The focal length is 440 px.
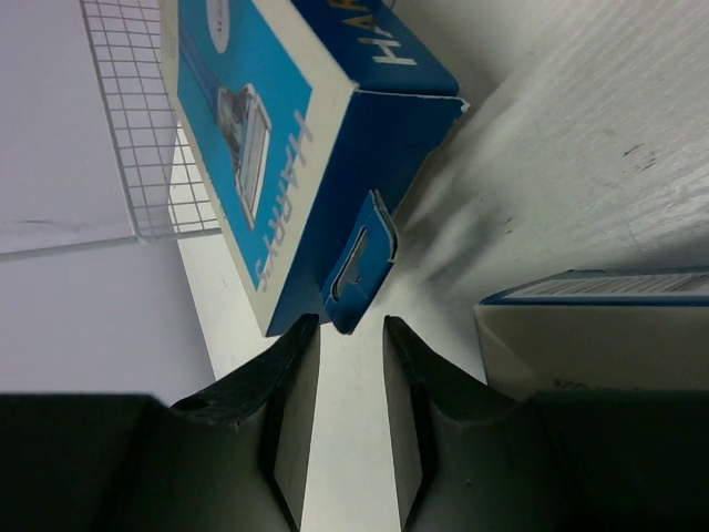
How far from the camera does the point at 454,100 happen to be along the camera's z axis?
0.345 ft

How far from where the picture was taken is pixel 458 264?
14.2cm

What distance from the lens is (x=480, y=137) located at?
0.125 m

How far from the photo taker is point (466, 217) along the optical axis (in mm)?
136

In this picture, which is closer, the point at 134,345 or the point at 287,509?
the point at 287,509

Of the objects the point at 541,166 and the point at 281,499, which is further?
the point at 541,166

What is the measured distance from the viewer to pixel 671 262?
0.089 metres

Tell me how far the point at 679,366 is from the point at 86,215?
2.244 ft

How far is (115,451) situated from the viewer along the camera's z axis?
3.2cm

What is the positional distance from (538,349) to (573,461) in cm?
5.5

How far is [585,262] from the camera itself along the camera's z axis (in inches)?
4.12

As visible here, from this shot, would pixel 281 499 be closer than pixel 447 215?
Yes

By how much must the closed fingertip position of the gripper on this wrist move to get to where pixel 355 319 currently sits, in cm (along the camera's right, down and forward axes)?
(0.4, -0.2, -1.6)

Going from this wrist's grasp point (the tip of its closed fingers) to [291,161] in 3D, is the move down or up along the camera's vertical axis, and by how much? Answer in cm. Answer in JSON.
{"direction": "up", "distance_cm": 4.8}

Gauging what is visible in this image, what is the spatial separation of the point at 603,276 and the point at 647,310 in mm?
31

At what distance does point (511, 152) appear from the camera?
0.384 feet

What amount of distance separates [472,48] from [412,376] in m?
0.091

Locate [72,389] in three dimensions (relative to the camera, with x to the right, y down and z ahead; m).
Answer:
(-0.351, 0.157, 0.542)

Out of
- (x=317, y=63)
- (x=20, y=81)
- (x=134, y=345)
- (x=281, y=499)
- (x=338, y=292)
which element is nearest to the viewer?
(x=281, y=499)

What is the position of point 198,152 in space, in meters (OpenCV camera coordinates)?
(-0.074, -0.054, 0.210)

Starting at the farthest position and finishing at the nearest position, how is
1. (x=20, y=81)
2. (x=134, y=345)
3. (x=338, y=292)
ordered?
(x=134, y=345), (x=20, y=81), (x=338, y=292)

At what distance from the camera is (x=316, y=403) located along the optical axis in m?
0.277

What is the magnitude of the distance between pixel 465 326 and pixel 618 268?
56mm

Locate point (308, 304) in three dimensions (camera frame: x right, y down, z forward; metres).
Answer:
(-0.016, 0.014, 0.158)

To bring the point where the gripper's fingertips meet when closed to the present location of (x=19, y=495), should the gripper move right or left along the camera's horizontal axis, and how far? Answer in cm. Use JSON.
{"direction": "left", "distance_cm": 2.0}

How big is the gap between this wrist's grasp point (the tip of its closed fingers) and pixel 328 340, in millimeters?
97

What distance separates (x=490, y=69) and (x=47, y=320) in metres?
0.628
